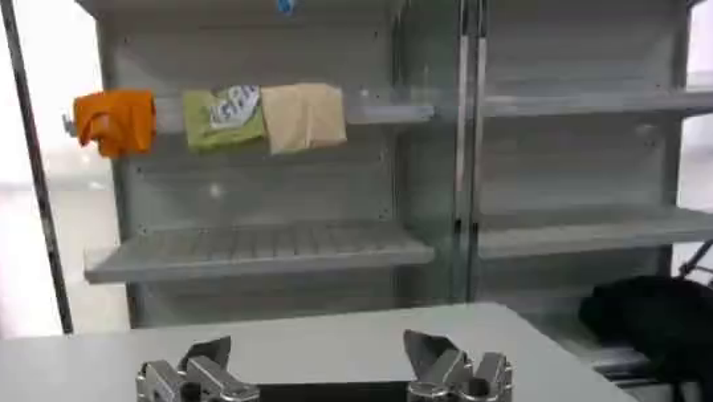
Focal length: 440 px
Query: For my lab report, what is the width of the cloth located at x=114, y=114, in cm? Number only.
Result: 18.4
